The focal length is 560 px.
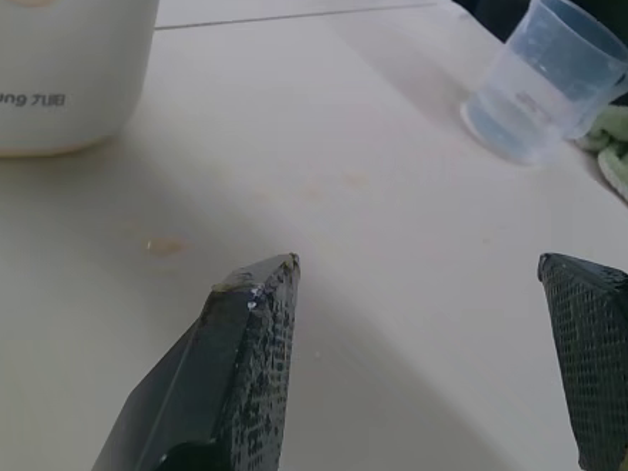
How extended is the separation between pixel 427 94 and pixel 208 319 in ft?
1.357

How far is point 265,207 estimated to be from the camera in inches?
10.51

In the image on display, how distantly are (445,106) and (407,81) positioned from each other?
0.121ft

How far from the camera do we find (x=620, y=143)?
0.496 metres

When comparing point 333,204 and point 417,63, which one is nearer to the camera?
point 333,204

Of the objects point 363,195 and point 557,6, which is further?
point 557,6

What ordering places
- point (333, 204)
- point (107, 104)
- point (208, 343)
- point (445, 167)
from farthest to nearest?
point (445, 167) → point (333, 204) → point (107, 104) → point (208, 343)

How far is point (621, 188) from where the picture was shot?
1.573 feet

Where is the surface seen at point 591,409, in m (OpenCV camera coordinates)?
(0.040, 0.025, 0.079)

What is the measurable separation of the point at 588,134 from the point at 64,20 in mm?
465

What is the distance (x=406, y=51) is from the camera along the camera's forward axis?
49.3 cm

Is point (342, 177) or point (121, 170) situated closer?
point (121, 170)

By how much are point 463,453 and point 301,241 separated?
11.5 centimetres

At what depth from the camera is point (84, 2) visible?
189 mm

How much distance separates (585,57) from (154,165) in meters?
0.302

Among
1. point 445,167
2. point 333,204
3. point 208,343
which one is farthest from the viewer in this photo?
point 445,167

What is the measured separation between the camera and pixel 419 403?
0.227 meters

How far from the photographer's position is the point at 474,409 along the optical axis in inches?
9.37

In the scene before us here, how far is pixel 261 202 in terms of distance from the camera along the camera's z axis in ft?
0.880

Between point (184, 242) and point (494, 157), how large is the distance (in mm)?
293

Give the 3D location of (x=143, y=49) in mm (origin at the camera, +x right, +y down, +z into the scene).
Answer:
(-67, -74, 229)

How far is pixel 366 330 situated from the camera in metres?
0.242

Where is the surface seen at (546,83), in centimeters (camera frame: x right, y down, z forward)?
(17.0, -11.2, 39.7)
